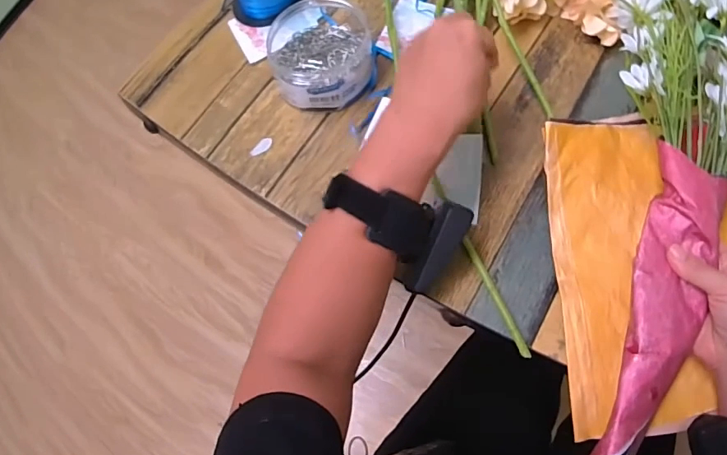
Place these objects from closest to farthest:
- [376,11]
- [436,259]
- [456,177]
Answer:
[436,259] < [456,177] < [376,11]

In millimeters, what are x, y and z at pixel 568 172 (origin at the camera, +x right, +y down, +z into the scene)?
(172, -46, 400)

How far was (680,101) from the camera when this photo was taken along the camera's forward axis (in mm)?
344

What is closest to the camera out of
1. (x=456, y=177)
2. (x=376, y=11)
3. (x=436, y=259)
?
(x=436, y=259)

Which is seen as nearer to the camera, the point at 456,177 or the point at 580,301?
the point at 580,301

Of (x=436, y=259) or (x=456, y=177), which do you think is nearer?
(x=436, y=259)

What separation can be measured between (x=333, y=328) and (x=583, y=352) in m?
0.19

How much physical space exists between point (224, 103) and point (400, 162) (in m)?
0.25

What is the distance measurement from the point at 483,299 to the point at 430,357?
0.79 meters

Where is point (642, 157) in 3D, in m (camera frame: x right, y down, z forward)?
(0.252, -0.062, 0.406)

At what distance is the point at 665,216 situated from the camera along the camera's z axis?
0.32m

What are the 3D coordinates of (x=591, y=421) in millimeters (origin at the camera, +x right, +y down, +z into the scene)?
(164, 155, 342)

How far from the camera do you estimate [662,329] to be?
30.3 cm

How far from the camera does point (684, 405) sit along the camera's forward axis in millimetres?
325

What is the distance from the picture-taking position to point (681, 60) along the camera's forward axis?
13.79 inches

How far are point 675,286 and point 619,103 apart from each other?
0.671 feet

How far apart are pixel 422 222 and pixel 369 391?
81.7 centimetres

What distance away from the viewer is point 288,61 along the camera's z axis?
18.12 inches

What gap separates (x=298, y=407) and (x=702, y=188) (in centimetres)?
31.7

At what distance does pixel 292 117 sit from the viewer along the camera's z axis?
0.47m

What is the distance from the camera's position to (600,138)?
410 millimetres

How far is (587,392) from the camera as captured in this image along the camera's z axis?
0.35 m
